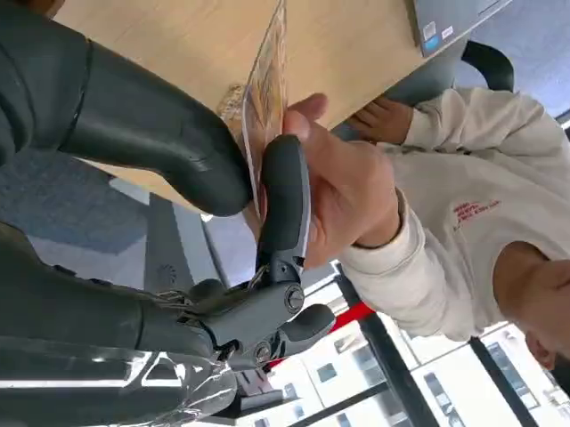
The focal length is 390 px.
### Based on this photo, what's the distance between the spot at 372,84 and the spot at 523,389? Give it in m.
3.17 meters

### Based on this photo, what's the distance between the spot at 525,86 and the spot at 386,377? Give it in m.
2.38 meters

### Based on this photo, what's the distance between the spot at 101,241 and the spot at 449,400? Give it in m.
2.90 meters

### Camera-to-spot at 386,377 range? Give it in m.
3.23 meters

### Estimate depth: the spot at 525,86. Give it in m.
2.47 meters

### What's the distance to the spot at 335,115 from the camera position? Give it in m.
0.59 meters

